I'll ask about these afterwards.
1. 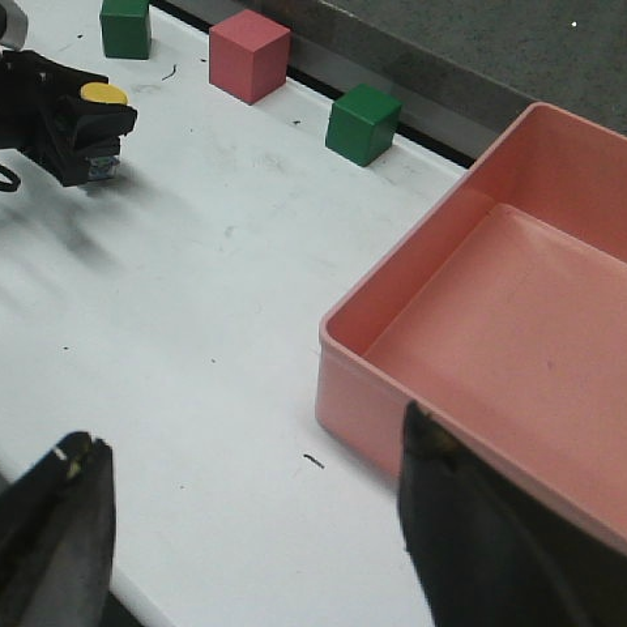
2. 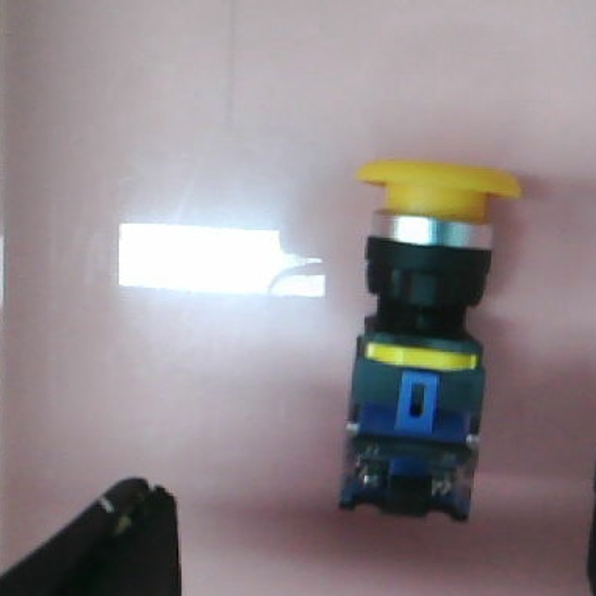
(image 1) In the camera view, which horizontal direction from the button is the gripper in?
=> Right
